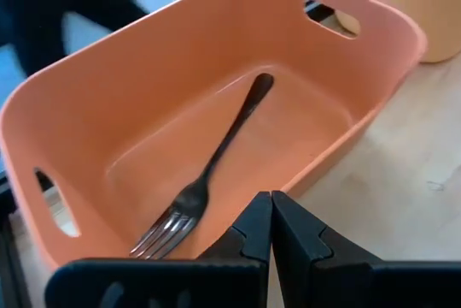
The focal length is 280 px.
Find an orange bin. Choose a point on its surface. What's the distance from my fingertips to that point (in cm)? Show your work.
Where the fingertips would meet: at (273, 204), depth ≈ 11.0 cm
Orange bin: at (113, 122), depth ≈ 20.1 cm
Ahead = object depth − fingertip depth = 20.1 − 11.0 = 9.1 cm
Right of the fingertips ≈ -10.8 cm
Down from the fingertips ≈ -4.4 cm
Straight-line distance = √(ahead² + right² + down²) = √(9.1² + (-10.8)² + (-4.4)²) = 14.8 cm
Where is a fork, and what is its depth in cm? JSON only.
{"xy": [166, 232], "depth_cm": 17.4}
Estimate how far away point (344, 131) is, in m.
0.21
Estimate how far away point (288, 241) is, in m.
0.08
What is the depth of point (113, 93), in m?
0.19
